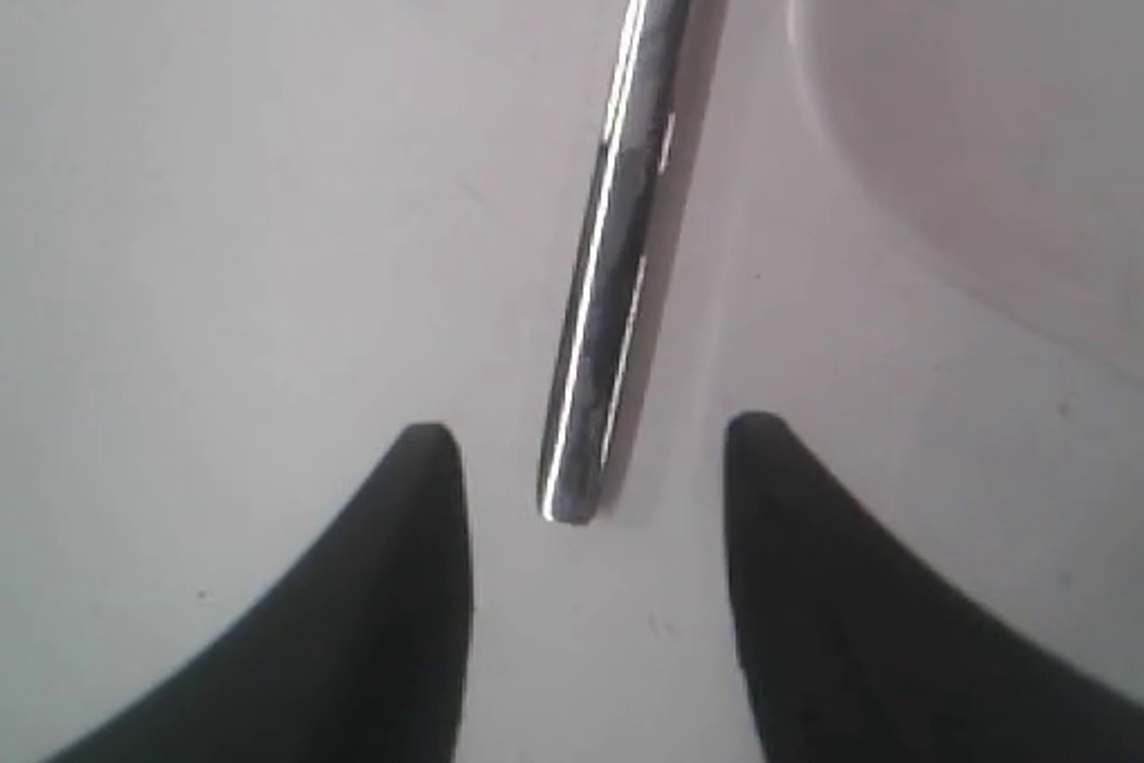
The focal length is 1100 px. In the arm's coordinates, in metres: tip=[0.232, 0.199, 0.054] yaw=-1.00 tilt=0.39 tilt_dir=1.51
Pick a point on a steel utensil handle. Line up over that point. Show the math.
Steel utensil handle: pixel (631, 207)
Going straight down, the gripper lands at: (670, 469)
Gap right in the image ~ -0.008 m
Gap up in the image ~ 0.038 m
Image right, in the arm's axes = (cos(yaw), sin(yaw)) = (cos(-1.00), sin(-1.00)) = (0.540, -0.841)
Image up, in the arm's axes = (-sin(yaw), cos(yaw)) = (0.841, 0.540)
Move = gap right * image right + gap up * image up = -0.008 * (0.540, -0.841) + 0.038 * (0.841, 0.540) = (0.028, 0.027) m
Goal = tip + move = (0.232, 0.199) + (0.028, 0.027) = (0.260, 0.226) m
Distance to move = sqrt(0.028**2 + 0.027**2) = 0.039 m
Already lined up (within 0.02 m)? 0.039 >= 0.02, so no
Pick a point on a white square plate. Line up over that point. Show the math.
White square plate: pixel (1041, 72)
Going straight down, the gripper lands at: (670, 469)
Gap right in the image ~ 0.045 m
Gap up in the image ~ 0.058 m
Image right, in the arm's axes = (cos(yaw), sin(yaw)) = (cos(-1.00), sin(-1.00)) = (0.540, -0.841)
Image up, in the arm's axes = (-sin(yaw), cos(yaw)) = (0.841, 0.540)
Move = gap right * image right + gap up * image up = 0.045 * (0.540, -0.841) + 0.058 * (0.841, 0.540) = (0.073, -0.007) m
Goal = tip + move = (0.232, 0.199) + (0.073, -0.007) = (0.305, 0.192) m
Distance to move = sqrt(0.073**2 + (-0.007)**2) = 0.073 m
Already lined up (within 0.02 m)? 0.073 >= 0.02, so no
